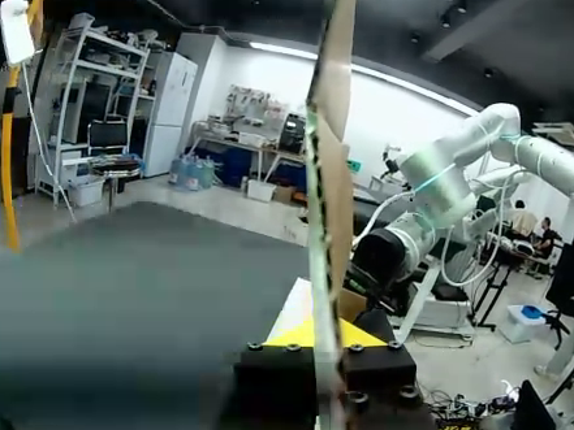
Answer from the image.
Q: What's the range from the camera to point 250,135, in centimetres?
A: 429.4
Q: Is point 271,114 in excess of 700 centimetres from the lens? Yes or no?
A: no
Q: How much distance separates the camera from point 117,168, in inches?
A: 55.5
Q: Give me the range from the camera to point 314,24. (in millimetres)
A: 3784
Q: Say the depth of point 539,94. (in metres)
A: 2.917
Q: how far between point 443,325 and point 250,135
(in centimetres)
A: 379.7
